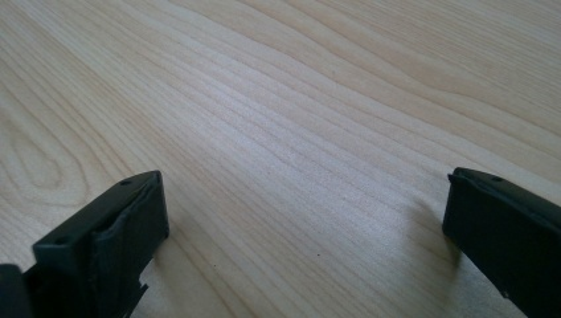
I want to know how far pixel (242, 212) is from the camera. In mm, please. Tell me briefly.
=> Roughly 100 millimeters.
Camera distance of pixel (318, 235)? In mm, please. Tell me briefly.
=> Depth: 97 millimeters.
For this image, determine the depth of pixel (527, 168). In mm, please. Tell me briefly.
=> 108 millimeters from the camera.
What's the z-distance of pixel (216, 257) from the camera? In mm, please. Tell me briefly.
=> Close to 94 millimeters.
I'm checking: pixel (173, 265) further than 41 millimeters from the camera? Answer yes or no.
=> Yes.
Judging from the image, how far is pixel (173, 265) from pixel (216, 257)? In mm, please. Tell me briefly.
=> Looks like 14 millimeters.
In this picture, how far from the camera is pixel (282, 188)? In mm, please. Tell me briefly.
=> The depth is 105 millimeters.
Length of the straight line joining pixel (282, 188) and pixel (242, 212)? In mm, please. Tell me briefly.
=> approx 16 millimeters
